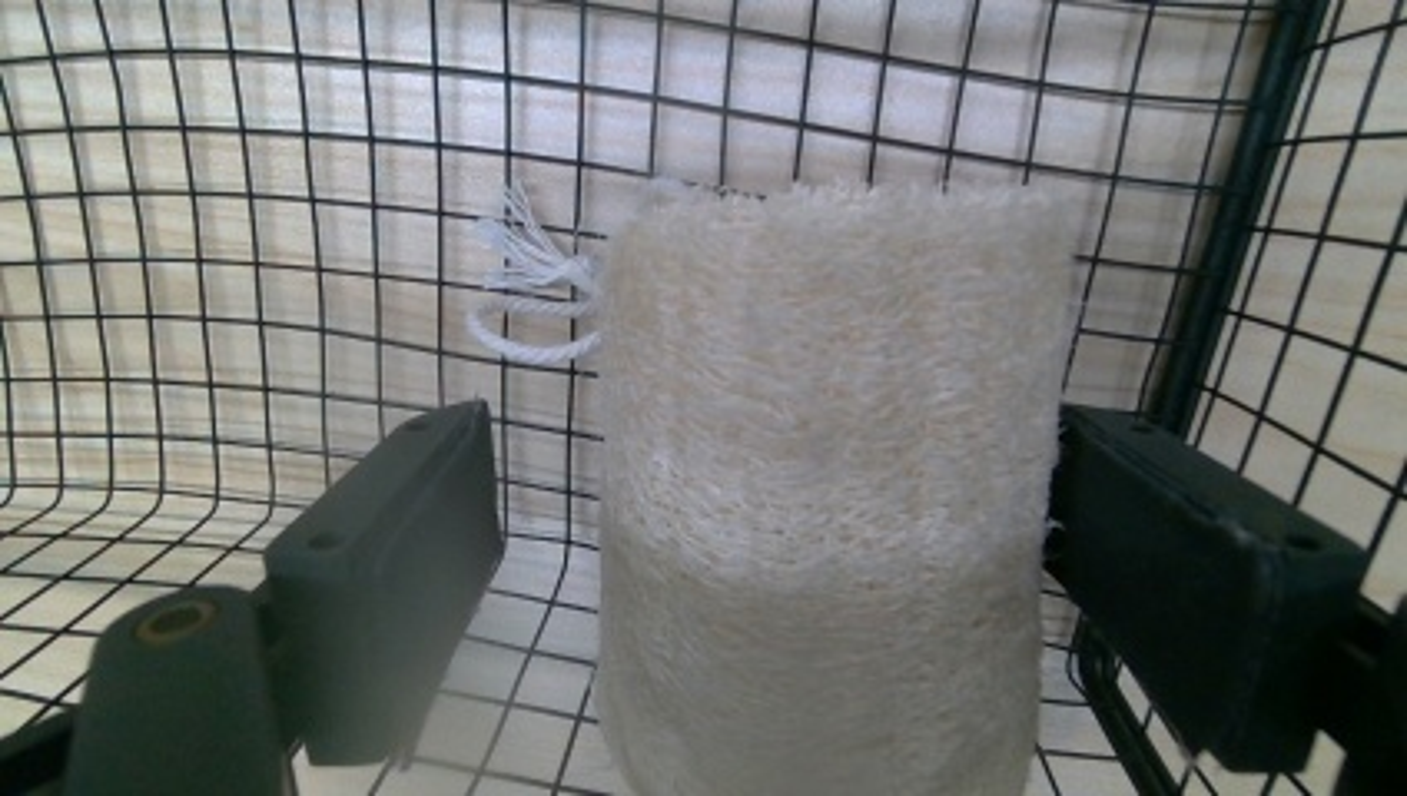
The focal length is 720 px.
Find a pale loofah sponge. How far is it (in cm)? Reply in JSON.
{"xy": [837, 320], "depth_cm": 7.0}
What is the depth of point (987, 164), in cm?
11.9
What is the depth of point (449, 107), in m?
0.129
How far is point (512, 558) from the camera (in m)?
0.157
